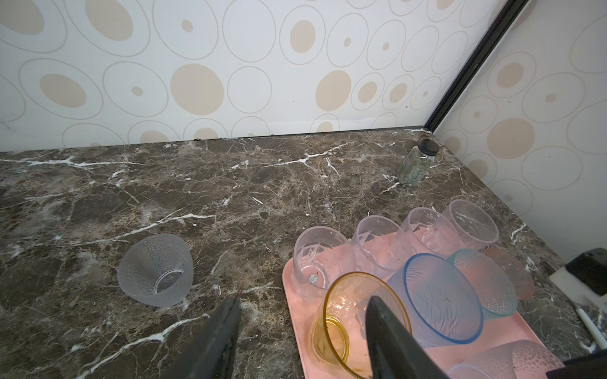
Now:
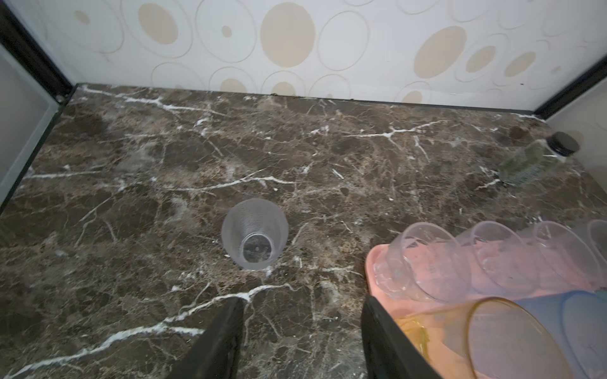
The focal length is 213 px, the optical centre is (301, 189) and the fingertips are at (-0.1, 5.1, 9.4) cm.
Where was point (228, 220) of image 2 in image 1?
[126, 263]
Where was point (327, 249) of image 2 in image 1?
[247, 271]
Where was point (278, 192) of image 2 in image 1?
[197, 227]
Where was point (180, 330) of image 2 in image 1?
out of view
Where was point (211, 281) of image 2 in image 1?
[120, 329]
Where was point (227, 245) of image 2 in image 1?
[129, 289]
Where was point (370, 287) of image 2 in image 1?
[287, 298]
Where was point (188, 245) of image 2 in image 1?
[95, 297]
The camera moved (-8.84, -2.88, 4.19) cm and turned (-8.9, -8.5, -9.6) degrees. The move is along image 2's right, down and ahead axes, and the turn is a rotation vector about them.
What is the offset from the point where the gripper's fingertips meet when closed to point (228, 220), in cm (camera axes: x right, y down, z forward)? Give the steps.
Same point in image 1: (126, 263)
Lens distortion: small
Corrected for the turn = (126, 263) rotated by (8.9, 8.5, 9.6) degrees = (172, 199)
Disparity in x = 172 - 228 = -56 px
Pixels from centre = 172 - 301 = -129 px
Depth = (focal length · move right - pixels from centre · move ahead) / disparity = (213 · (-8.84) - (-129) · 4.19) / (-56) = (-1882.92 - (-540.51)) / (-56) = -1342.41 / (-56) = 24.0 cm
Right of the camera ≈ -8.1 cm
Down from the camera ≈ 3.3 cm
From the fingertips = (right, down, depth) - fingertips = (-8.1, 3.3, 24.0) - (-0.1, 5.1, 9.4) = (-8.0, -1.8, 14.6) cm
Between the fingers? no
